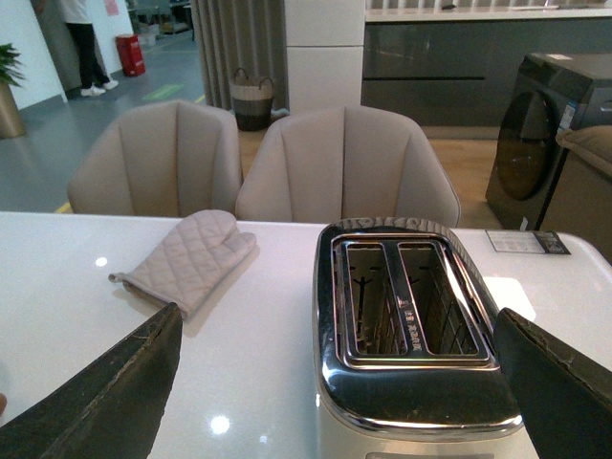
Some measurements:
quick check: point (237, 407) or point (425, 183) closer to cam?
Point (237, 407).
What's the camera's distance to point (44, 356)? Measure in mm. No need to be exact.
513 mm.
Is it the case that point (555, 172) lies farther from the camera than point (94, 421)?
Yes.
What's the camera-distance offset of point (538, 242) beyond point (189, 309)? Measure in mm. No need to be exact.
175 mm.
Any idea how far point (44, 356) is from point (237, 407)? Measure in mm. No need to be exact.
286 mm.
Straight-line distance, point (189, 309) to point (94, 421)? Measure in mm. No need to be exact.
499 mm.
